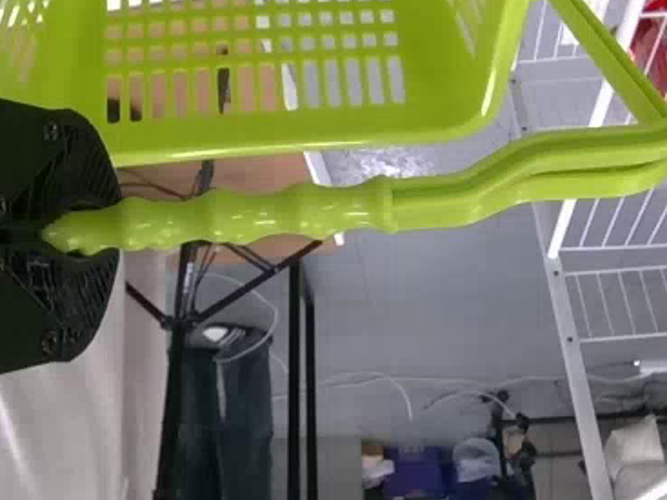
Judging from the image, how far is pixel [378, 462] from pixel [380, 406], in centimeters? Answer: roughly 68.0 cm
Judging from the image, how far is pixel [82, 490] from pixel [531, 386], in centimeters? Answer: roughly 233.9 cm
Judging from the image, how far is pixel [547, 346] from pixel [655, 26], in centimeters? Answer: roughly 234.5 cm
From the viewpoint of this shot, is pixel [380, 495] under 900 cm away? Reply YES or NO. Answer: YES
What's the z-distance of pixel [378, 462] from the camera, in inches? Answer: roughly 152.0 in
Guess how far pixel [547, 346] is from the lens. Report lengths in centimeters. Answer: roughly 275.5 cm
